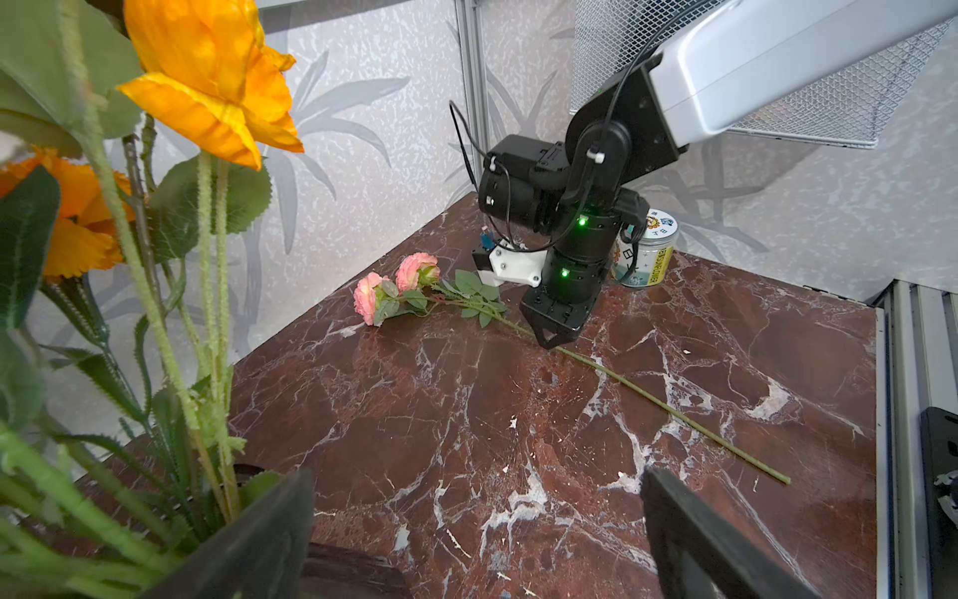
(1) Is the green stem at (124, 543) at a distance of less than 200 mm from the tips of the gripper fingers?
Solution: yes
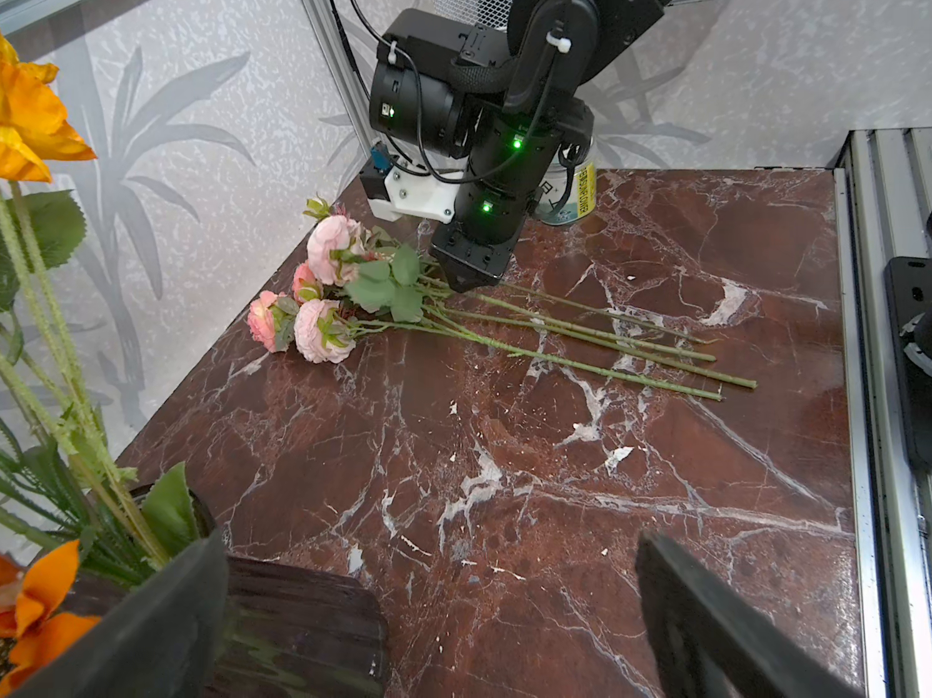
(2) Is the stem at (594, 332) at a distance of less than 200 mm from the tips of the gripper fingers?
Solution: no
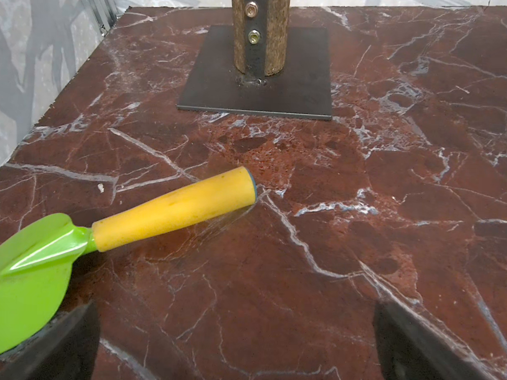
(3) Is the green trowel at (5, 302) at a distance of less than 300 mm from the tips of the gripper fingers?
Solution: yes
